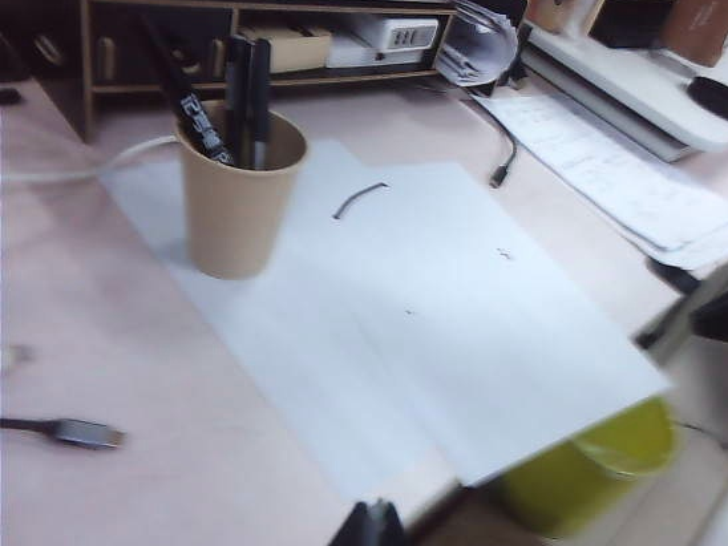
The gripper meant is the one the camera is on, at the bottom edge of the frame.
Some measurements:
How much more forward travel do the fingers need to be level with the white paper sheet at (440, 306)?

12.4 inches

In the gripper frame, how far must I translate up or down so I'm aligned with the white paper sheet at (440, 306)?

6.0 inches down

